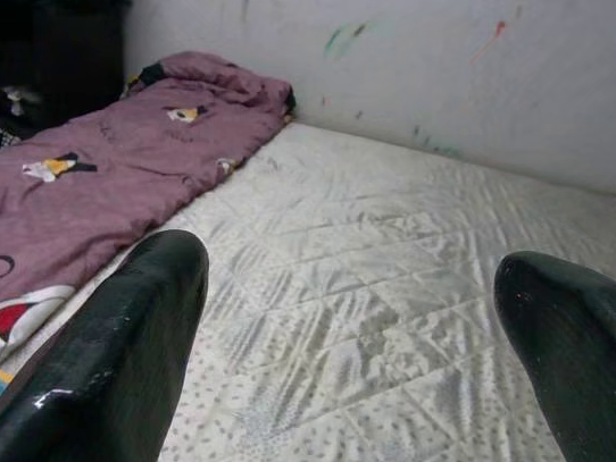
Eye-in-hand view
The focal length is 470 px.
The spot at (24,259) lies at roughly 63.6 centimeters from the camera.
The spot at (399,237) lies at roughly 88.7 centimeters from the camera.
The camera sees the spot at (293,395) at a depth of 53.4 centimeters.
